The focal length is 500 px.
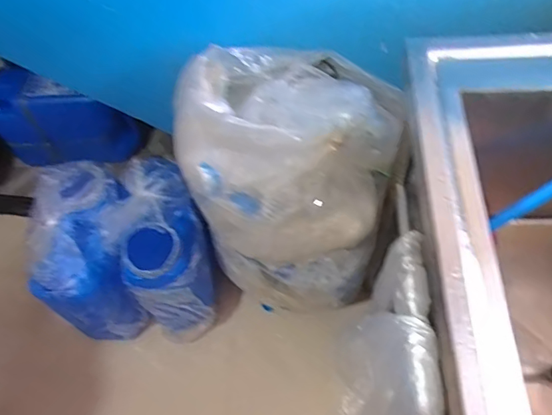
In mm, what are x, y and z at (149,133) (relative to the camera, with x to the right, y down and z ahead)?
(-456, -268, 1791)

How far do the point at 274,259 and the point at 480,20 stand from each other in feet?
1.926

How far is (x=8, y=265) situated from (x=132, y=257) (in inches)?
27.64

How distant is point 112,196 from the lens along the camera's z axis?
120.9 cm

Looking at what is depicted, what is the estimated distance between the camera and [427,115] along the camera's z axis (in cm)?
64.2

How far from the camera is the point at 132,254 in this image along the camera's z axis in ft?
3.697

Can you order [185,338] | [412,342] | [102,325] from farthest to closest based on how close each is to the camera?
[185,338] > [102,325] > [412,342]

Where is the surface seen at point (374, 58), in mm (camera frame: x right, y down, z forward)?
(197, -300, 1002)

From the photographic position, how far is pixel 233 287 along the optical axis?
143.3 centimetres

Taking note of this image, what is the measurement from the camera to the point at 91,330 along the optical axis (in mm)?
1312

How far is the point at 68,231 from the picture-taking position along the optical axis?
115.2 centimetres

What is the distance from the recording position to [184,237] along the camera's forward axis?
1.124 meters

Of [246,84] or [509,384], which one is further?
[246,84]

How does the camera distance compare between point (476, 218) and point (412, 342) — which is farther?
point (412, 342)

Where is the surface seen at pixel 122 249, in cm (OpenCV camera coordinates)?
(-34.8, 9.6, 112.4)

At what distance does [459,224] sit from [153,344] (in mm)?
1142

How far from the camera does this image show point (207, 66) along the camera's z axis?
91.7 cm

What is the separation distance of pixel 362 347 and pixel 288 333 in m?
0.496

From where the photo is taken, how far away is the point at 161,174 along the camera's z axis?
118.8 cm

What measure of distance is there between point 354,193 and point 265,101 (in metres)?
0.242

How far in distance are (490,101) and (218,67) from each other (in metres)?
0.488

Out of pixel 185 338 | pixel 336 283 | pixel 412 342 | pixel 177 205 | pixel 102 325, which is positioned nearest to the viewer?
pixel 412 342

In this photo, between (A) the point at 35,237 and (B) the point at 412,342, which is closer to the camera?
(B) the point at 412,342
